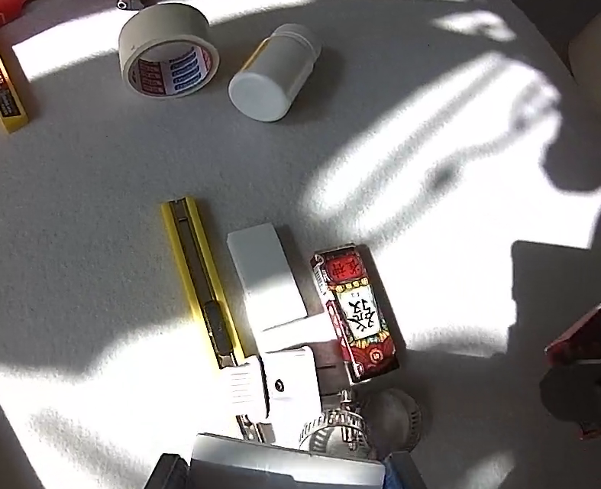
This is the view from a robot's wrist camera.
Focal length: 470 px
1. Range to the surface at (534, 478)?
8.7 in
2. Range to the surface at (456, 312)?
9.8 in
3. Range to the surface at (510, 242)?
11.1 in
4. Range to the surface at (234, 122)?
10.3 in
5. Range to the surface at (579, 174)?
13.1 in
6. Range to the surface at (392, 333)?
9.3 in
